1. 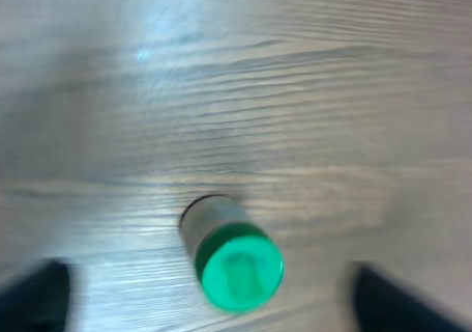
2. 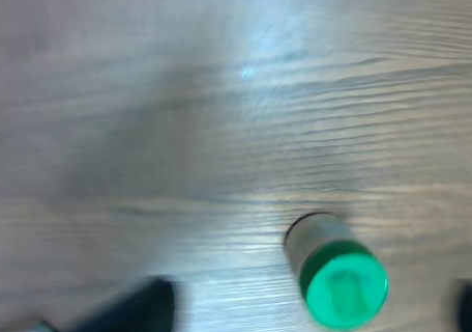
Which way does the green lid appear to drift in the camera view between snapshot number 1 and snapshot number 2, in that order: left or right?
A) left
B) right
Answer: B
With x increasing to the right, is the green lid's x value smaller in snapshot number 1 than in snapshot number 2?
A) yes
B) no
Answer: A
